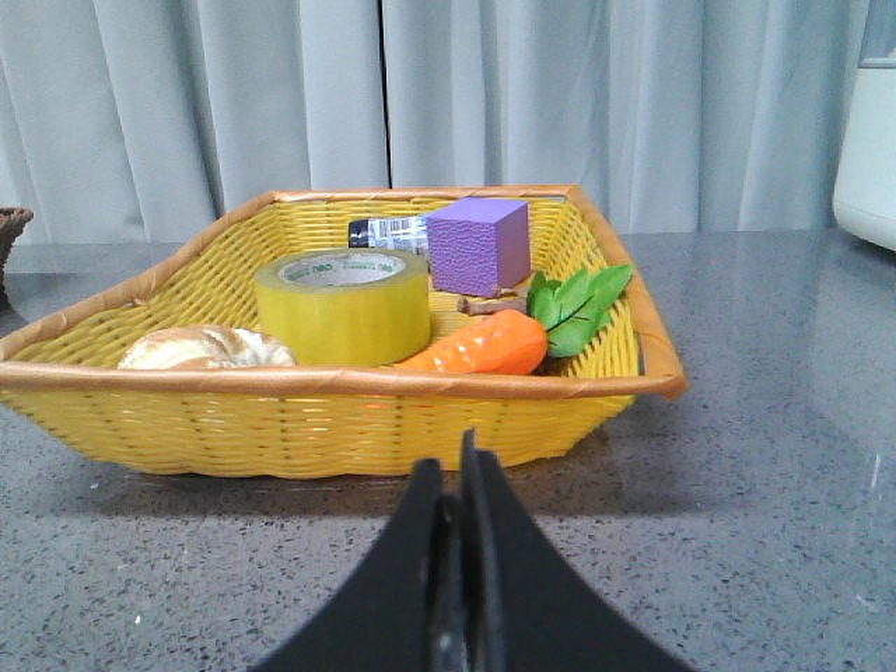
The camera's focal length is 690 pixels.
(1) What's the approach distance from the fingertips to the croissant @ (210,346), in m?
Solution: 0.200 m
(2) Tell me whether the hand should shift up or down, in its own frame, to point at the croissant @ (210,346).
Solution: down
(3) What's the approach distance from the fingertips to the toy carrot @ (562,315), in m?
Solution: 0.249 m
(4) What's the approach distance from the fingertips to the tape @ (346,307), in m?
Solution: 0.277 m
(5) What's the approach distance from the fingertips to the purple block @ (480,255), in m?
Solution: 0.397 m
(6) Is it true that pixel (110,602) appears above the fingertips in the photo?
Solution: no
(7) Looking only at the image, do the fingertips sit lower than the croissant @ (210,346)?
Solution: yes
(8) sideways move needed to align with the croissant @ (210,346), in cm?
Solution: left by 11.3 cm
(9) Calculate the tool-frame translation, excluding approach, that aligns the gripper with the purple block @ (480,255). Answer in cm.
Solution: right by 2.2 cm, then down by 6.3 cm
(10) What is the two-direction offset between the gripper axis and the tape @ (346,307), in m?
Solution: left by 0.061 m, then down by 0.062 m
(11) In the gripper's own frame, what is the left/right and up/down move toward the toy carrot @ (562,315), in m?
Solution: right by 0.059 m, then down by 0.057 m
